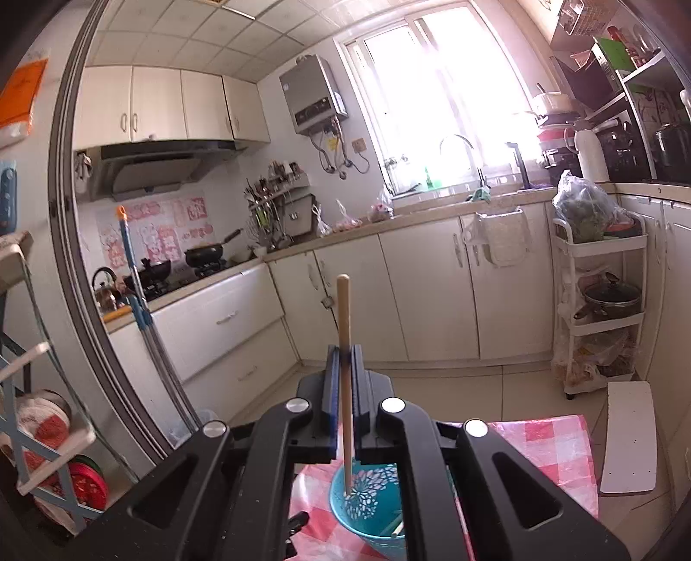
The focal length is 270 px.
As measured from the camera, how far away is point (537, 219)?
80.6 centimetres

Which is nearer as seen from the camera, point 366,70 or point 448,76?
point 448,76

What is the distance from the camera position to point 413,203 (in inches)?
60.89

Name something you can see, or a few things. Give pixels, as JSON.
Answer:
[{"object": "thin wooden chopstick", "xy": [344, 319]}]

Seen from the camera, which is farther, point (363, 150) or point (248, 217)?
point (248, 217)

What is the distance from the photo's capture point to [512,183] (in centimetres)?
118.4

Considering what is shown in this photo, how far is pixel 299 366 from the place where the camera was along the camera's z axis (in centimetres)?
169.3

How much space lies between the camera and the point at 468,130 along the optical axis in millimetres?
1276

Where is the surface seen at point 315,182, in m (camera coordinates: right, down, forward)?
(-0.217, -0.764, 1.790)

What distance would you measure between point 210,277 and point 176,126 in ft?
3.228

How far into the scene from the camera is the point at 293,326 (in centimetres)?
160.7

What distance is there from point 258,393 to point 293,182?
1408 mm

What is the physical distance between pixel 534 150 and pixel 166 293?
2.094m

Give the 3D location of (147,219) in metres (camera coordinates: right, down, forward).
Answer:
(-1.296, -0.454, 1.346)

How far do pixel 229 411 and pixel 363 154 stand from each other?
1.725 meters

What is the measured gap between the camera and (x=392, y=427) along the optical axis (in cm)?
7.4

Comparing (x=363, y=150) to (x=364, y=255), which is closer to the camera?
(x=364, y=255)

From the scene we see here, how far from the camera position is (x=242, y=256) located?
1.936 meters
